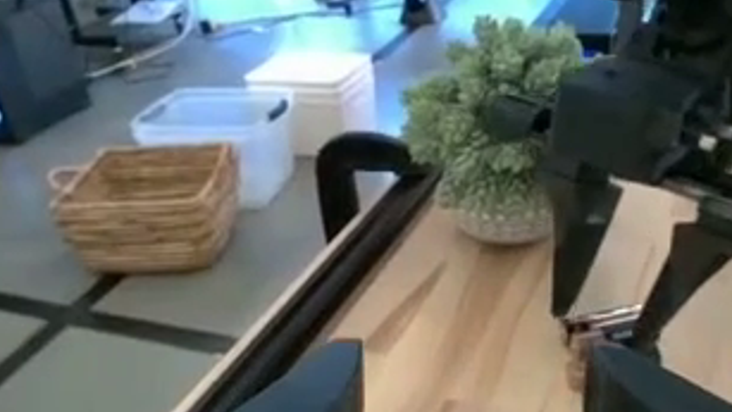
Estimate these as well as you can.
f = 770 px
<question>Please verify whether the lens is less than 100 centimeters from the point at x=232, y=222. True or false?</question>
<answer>False</answer>
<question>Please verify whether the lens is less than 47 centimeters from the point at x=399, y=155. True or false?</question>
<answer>False</answer>
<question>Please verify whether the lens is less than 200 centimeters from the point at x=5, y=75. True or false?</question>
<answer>False</answer>
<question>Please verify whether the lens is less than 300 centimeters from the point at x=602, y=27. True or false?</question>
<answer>True</answer>
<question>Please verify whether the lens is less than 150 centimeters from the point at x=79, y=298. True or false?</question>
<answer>False</answer>
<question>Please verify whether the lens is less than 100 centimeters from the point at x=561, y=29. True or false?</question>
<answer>True</answer>
